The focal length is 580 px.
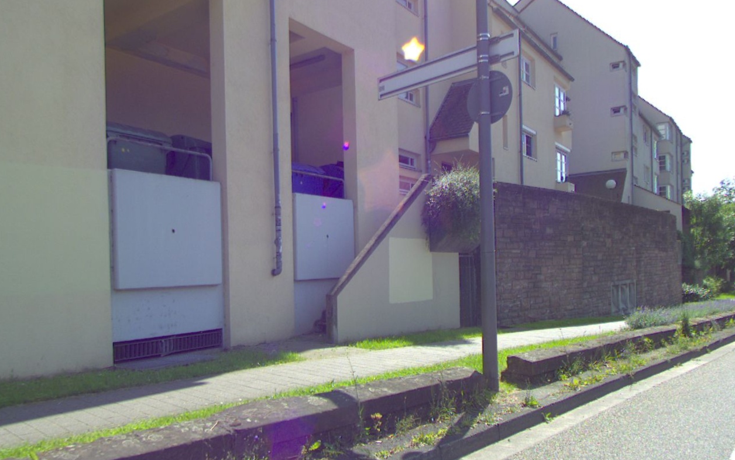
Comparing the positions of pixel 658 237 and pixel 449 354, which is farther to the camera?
pixel 658 237

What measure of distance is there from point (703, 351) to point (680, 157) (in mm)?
52885

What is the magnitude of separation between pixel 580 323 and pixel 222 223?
11.0 m

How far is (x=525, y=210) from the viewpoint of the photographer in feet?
53.6

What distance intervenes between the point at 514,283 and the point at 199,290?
946 centimetres

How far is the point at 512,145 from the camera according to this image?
68.9ft

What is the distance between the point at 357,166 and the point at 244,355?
5466 millimetres

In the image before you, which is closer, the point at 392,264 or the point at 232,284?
the point at 232,284

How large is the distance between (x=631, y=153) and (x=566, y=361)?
34516 millimetres

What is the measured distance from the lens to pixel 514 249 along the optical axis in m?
15.8

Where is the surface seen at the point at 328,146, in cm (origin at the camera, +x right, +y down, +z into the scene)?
(-126, -248, 1826)

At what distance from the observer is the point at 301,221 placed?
10.9 meters

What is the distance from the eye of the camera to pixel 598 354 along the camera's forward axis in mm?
8919

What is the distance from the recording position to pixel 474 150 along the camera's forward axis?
18433 mm

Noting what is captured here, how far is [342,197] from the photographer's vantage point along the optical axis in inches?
511

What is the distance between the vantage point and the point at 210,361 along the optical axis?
7767 millimetres

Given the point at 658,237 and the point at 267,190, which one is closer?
the point at 267,190

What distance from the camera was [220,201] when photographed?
916 centimetres

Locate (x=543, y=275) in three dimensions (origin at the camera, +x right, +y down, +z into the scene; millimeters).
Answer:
(4829, 1236, 16852)

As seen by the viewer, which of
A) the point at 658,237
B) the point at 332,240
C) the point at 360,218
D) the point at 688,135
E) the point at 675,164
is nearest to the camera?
the point at 332,240

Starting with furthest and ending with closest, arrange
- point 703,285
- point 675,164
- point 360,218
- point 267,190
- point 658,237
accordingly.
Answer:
point 675,164
point 703,285
point 658,237
point 360,218
point 267,190

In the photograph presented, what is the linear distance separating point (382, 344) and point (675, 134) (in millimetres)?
56492

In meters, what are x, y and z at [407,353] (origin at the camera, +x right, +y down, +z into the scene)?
(0.59, 1.83, 8.99)
